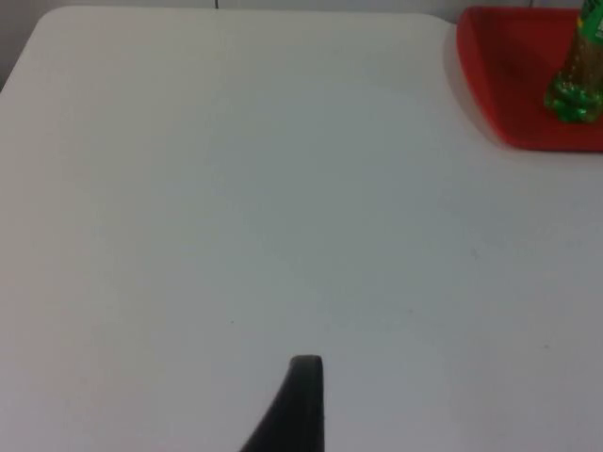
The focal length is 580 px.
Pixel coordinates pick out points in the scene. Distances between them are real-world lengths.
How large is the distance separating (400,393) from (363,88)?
0.363 m

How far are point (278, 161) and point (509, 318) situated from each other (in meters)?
0.258

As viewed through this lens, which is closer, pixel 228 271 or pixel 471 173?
pixel 228 271

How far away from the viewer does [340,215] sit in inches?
20.71

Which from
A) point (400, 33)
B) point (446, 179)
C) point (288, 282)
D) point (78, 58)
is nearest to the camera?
point (288, 282)

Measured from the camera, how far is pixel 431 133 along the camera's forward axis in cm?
60.3

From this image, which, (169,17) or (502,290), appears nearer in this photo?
(502,290)

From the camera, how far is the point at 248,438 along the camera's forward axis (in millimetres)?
393

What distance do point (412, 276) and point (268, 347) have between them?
135 mm

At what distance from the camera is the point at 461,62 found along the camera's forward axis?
65.5 cm

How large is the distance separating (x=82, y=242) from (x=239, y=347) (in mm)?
173

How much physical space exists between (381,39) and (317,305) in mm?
401

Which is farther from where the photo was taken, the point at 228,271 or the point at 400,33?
the point at 400,33

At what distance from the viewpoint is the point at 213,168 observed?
1.840 ft

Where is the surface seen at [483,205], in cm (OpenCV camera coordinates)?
(16.6, -2.9, 53.9)

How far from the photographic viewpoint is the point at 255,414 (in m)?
0.403

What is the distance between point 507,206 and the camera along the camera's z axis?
539 millimetres

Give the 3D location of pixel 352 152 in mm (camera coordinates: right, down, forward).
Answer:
(48, -85, 582)

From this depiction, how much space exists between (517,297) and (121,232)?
339 millimetres

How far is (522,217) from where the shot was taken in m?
0.531

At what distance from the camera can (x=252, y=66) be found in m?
0.672

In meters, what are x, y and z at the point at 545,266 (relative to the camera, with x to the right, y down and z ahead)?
(0.205, 0.025, 0.495)

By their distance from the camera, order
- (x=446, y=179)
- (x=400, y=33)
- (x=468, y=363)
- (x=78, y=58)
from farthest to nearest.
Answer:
(x=400, y=33), (x=78, y=58), (x=446, y=179), (x=468, y=363)
